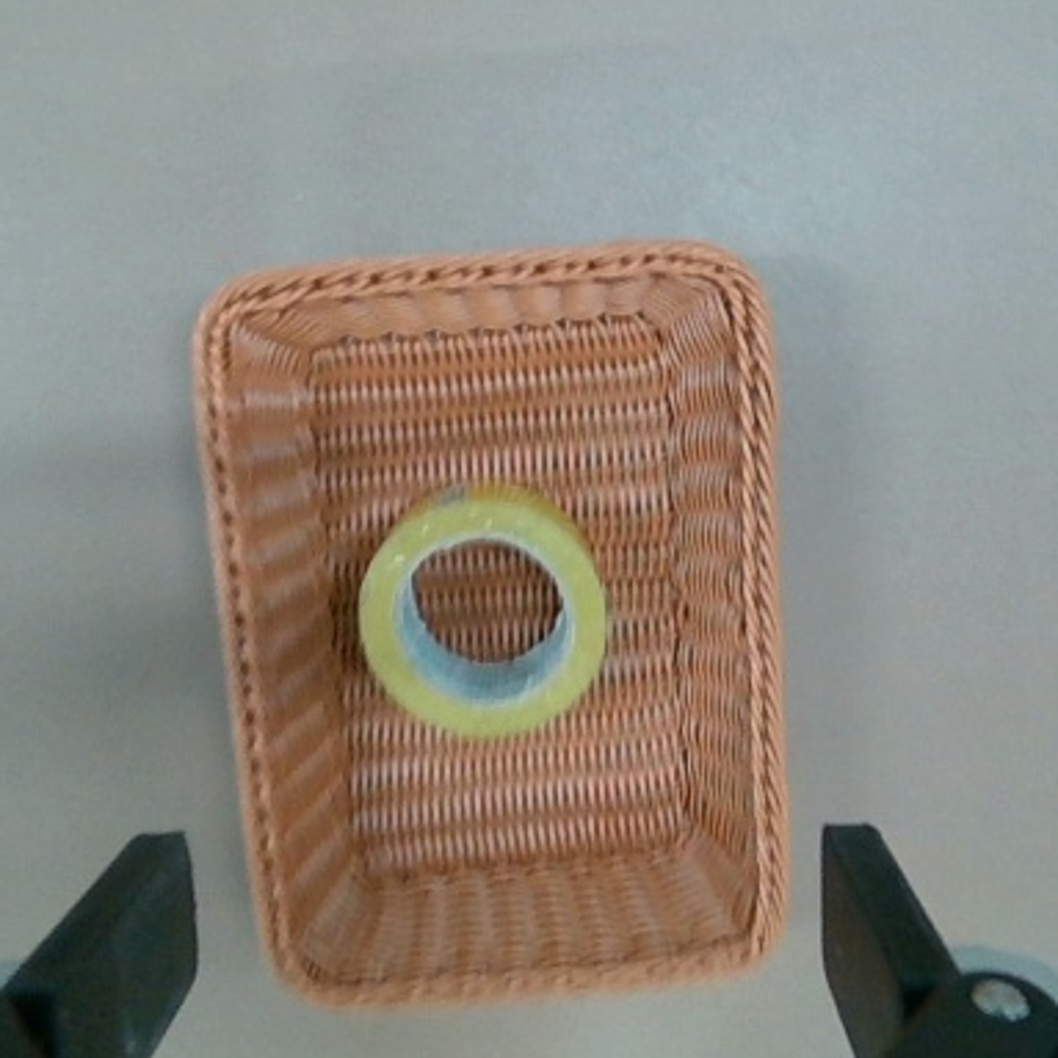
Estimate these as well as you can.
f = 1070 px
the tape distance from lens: 49.1 cm
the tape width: 10.7 cm
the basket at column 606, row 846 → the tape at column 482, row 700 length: 12.0 cm
